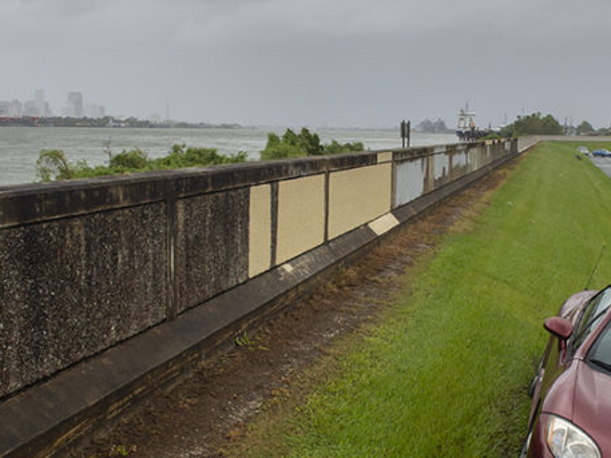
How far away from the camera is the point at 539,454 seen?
3.74 m

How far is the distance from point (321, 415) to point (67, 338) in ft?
5.40

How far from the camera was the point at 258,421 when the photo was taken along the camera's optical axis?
4905 mm

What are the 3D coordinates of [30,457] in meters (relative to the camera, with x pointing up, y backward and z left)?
(-1.09, -3.88, 1.29)

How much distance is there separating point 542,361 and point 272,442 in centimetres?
249

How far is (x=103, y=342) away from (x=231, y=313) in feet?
4.91

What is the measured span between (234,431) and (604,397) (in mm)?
2203

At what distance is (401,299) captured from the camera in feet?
27.5

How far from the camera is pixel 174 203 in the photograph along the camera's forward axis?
547cm

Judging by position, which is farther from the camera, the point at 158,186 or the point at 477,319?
the point at 477,319

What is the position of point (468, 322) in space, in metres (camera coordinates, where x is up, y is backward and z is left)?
(-0.96, -7.71, -1.68)

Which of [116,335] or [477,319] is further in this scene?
[477,319]

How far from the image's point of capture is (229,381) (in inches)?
217

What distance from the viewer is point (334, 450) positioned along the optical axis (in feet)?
15.1

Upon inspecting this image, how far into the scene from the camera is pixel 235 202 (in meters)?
6.44

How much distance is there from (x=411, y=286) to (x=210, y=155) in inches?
425

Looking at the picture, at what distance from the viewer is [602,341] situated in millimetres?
4724

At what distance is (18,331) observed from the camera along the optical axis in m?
4.06

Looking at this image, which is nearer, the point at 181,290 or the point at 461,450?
the point at 461,450

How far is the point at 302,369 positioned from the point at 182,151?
16.9 meters

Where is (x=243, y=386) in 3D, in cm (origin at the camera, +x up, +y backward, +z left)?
(-110, -546, 41)

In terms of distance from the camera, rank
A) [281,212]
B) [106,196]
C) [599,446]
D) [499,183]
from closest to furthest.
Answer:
[599,446] < [106,196] < [281,212] < [499,183]

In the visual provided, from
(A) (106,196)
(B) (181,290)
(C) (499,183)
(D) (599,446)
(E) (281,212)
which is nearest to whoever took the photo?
(D) (599,446)
